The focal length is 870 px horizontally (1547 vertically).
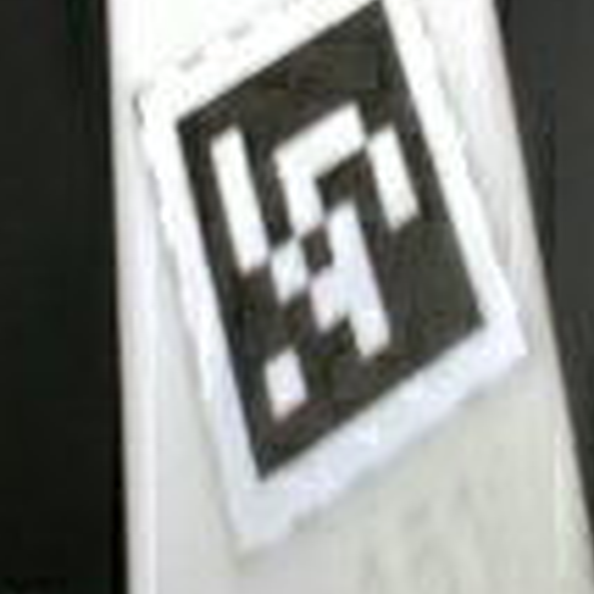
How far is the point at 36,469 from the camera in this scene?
103mm

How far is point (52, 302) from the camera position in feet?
0.353

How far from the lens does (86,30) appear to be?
11.7 cm

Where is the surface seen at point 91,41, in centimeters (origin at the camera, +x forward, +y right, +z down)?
(11.7, -2.8, -1.9)

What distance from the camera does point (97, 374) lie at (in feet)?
0.347

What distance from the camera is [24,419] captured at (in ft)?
0.342

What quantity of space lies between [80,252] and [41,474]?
0.016 metres

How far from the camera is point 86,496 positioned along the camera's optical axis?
4.02 inches

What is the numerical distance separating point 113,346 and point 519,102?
56 mm

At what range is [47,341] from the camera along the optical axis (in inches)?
4.19

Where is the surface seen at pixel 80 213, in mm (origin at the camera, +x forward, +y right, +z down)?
(111, -27, -6)

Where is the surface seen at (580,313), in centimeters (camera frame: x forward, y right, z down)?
(10.9, 3.5, 0.1)

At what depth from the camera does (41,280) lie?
0.355ft

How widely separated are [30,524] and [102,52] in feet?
0.120

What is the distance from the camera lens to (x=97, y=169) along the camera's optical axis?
112 millimetres
